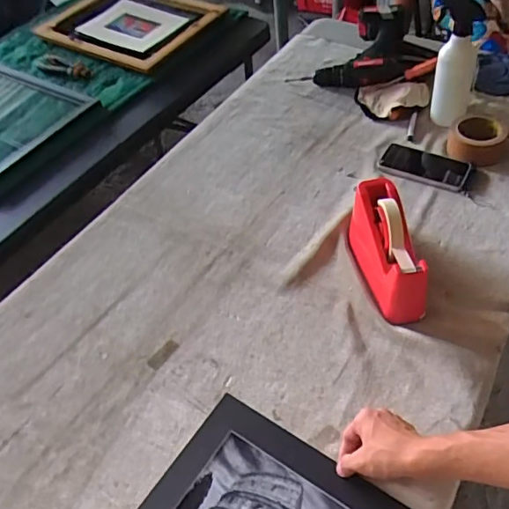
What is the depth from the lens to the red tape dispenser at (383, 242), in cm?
73.9
